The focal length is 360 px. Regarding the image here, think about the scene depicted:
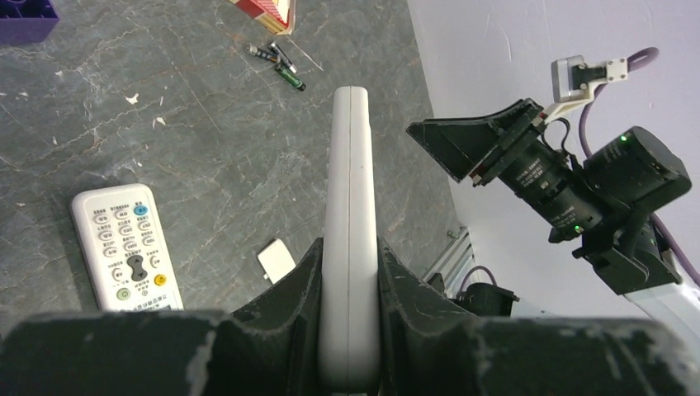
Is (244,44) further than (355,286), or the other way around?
(244,44)

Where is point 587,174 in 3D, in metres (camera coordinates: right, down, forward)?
(0.222, -0.024, 0.339)

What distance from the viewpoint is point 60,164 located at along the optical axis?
23.8 cm

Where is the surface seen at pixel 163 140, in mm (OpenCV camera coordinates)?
(-160, -49, 295)

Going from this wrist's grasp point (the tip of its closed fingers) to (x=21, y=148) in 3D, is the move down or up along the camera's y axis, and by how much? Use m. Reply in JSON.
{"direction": "up", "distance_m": 0.050}

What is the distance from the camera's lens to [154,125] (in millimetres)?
291

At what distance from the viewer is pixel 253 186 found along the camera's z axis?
36.5 cm

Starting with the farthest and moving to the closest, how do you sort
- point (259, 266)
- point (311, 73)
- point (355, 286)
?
point (311, 73), point (259, 266), point (355, 286)

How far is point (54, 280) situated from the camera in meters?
0.229

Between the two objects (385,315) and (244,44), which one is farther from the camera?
(244,44)

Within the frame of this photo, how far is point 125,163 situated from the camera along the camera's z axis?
270 millimetres

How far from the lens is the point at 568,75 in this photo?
337 mm

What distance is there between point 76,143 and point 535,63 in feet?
2.363

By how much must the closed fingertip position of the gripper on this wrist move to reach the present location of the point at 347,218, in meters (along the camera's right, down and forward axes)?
(-0.001, -0.012, -0.034)

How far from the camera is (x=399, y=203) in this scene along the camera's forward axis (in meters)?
0.605

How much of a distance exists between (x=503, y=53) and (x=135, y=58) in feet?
2.126

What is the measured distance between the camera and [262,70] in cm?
39.2

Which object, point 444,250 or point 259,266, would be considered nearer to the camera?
point 259,266

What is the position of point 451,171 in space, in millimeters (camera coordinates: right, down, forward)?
(98, -29, 365)

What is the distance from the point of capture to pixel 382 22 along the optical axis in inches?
24.77

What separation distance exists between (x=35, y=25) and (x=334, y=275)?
0.248 metres

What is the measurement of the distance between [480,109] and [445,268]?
341 millimetres

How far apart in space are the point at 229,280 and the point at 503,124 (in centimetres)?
29.5

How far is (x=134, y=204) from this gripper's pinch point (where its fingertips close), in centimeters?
18.7

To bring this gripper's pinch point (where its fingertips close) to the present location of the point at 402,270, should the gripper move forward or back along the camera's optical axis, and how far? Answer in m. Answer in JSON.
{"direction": "back", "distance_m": 0.045}

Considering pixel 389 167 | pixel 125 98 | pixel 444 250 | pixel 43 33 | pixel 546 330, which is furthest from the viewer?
pixel 444 250

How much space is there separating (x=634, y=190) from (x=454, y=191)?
1.721 feet
